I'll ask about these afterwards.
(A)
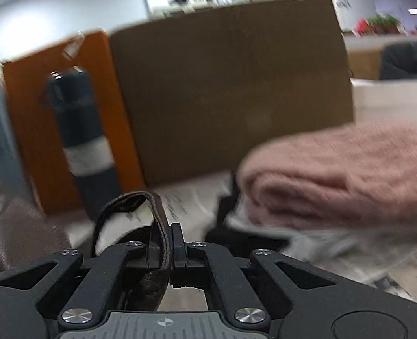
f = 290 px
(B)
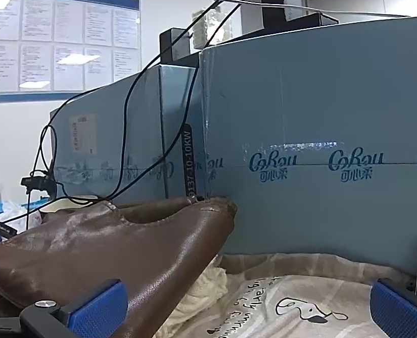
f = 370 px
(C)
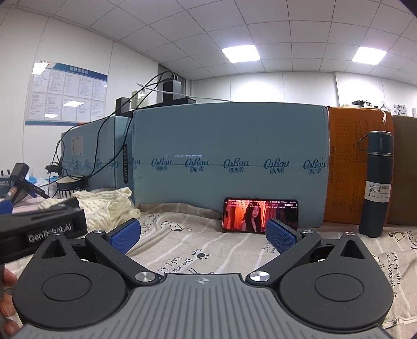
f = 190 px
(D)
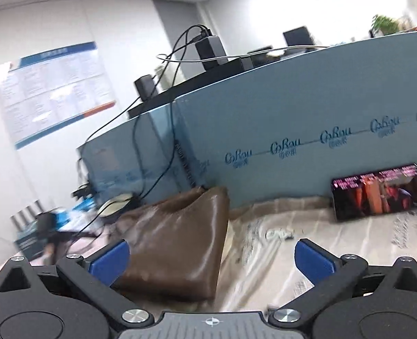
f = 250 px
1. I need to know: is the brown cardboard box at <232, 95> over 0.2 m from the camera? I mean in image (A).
yep
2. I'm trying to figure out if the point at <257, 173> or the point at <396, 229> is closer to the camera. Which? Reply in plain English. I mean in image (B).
The point at <396, 229> is closer to the camera.
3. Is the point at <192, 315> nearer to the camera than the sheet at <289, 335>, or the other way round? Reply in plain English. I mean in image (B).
The sheet at <289, 335> is closest.
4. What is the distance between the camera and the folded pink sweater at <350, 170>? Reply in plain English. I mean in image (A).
That's 0.233 m.
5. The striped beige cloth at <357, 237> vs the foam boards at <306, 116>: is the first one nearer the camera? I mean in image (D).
yep
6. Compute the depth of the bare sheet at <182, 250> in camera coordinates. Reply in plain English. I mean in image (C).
The depth is 0.309 m.
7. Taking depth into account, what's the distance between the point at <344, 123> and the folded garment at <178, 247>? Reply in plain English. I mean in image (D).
0.323 m or so.
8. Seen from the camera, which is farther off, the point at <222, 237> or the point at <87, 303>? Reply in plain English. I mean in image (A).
The point at <222, 237> sits farther back.
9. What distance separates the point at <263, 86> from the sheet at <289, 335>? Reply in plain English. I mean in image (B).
It comes to 0.253 m.
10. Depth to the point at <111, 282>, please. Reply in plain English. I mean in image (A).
That's 0.068 m.
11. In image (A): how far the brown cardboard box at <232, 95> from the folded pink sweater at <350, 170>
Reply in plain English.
About 0.261 m, straight-line.
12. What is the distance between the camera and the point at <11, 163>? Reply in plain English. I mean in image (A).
It's 0.391 m away.
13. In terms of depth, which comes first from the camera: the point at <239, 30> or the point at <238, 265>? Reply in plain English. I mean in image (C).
That's the point at <238, 265>.
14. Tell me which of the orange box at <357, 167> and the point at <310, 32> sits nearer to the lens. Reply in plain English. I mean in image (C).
It looks like the orange box at <357, 167> is nearer.
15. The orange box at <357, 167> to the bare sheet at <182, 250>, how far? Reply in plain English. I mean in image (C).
Just about 0.410 m.
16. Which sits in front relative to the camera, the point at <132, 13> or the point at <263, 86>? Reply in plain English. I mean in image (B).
The point at <263, 86> sits closer.
